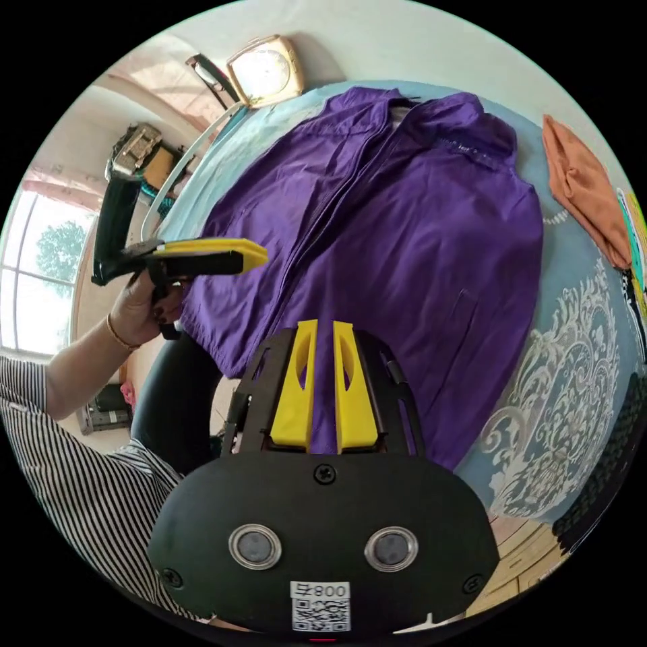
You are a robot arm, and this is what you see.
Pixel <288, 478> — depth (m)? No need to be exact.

0.04 m

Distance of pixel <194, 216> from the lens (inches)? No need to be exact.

18 in

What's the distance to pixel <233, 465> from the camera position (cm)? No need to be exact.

4 cm

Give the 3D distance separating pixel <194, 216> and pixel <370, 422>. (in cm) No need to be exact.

70 cm

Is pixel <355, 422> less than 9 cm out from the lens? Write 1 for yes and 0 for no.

1

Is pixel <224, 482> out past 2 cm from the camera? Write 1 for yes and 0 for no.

1

